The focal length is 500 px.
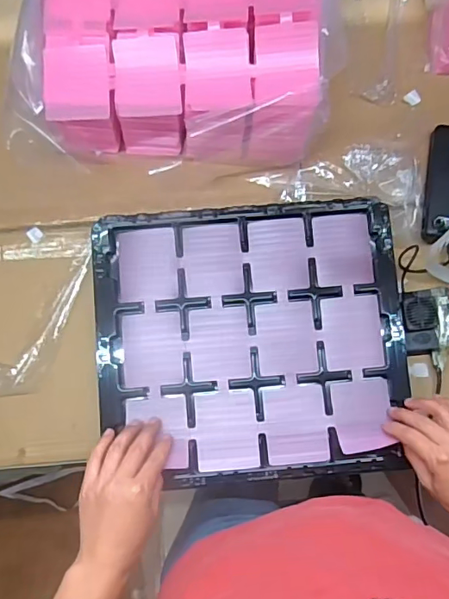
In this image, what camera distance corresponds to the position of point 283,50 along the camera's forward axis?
2.004 ft

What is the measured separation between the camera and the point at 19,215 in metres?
0.70

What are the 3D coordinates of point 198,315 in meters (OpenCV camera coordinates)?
(-0.031, 0.022, 0.619)

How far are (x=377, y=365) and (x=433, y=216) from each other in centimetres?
21.8

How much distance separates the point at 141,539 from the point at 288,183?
1.541ft

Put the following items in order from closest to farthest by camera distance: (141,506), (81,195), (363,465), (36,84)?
(141,506) → (363,465) → (36,84) → (81,195)

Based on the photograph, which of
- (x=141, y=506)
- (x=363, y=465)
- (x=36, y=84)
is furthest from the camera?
(x=36, y=84)

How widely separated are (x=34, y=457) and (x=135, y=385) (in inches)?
6.68

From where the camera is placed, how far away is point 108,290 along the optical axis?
0.63 metres

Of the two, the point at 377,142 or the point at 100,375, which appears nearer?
the point at 100,375

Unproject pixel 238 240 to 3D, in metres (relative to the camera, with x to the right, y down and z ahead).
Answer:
(0.018, -0.072, 0.636)

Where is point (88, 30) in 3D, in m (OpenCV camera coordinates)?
(-0.154, -0.306, 0.621)

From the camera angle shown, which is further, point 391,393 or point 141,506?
point 391,393

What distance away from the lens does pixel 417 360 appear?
0.65m

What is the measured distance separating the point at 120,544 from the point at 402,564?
27.5cm

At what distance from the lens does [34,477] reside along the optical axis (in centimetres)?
129.9

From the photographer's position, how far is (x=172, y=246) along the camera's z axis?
2.091ft

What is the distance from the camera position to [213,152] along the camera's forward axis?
0.68 meters

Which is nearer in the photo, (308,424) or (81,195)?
(308,424)

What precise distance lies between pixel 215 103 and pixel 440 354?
1.360 ft

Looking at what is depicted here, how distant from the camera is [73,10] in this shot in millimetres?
628

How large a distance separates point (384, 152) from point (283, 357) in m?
0.31

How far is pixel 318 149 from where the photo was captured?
0.71m
